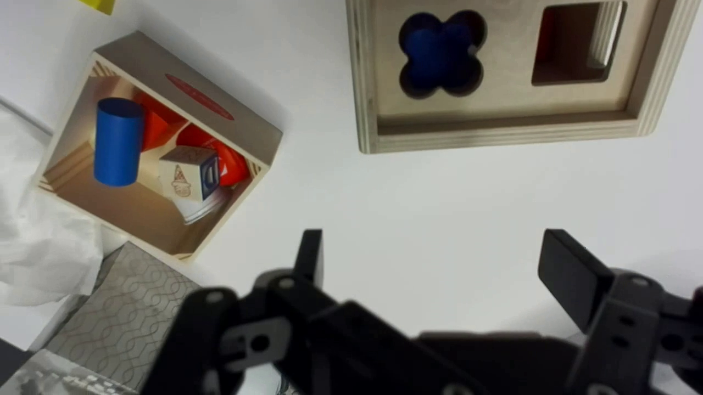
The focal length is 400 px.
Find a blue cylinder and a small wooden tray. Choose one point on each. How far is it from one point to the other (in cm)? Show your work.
Blue cylinder: at (117, 148), depth ≈ 28.6 cm
Small wooden tray: at (220, 99), depth ≈ 31.2 cm
Offset across the image ≈ 7.6 cm
Depth offset = 31.2 − 28.6 = 2.6 cm
Total distance = √(offset across the image² + depth offset²) = √(7.6² + 2.6²) = 8.0 cm
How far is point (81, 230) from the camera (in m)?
0.353
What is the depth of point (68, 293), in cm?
35.4
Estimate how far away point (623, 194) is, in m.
0.378
